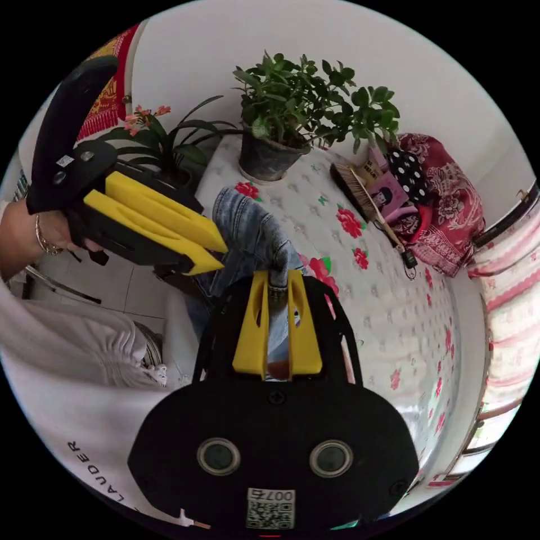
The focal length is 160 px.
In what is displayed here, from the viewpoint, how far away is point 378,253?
0.874 meters

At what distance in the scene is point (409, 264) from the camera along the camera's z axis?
954 mm

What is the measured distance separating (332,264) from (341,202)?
51.2cm

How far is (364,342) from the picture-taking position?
2.042 ft

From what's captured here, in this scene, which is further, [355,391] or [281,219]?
[281,219]

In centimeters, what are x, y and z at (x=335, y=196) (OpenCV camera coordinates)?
(44.8, -52.4, 91.5)

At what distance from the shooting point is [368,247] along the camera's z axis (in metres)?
0.848

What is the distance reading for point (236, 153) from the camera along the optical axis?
0.785m

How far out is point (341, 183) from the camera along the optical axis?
3.097ft

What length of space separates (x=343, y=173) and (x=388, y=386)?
1385 mm

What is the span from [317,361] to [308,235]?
0.713 m

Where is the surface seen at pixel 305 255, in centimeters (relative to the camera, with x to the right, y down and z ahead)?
(16.1, -8.8, 66.7)

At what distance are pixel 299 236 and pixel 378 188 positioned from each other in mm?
933

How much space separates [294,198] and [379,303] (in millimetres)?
736

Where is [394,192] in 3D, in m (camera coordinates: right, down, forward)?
(0.935, -0.613, 0.843)

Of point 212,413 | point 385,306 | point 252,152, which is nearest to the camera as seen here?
point 212,413

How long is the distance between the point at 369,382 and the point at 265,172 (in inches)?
43.94

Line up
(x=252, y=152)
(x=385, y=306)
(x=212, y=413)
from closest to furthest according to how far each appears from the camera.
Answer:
(x=212, y=413) < (x=252, y=152) < (x=385, y=306)

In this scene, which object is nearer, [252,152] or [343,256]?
[252,152]

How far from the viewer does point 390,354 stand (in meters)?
0.653

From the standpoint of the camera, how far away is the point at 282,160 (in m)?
0.572

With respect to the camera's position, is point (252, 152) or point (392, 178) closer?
point (252, 152)

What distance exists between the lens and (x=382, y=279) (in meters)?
0.808
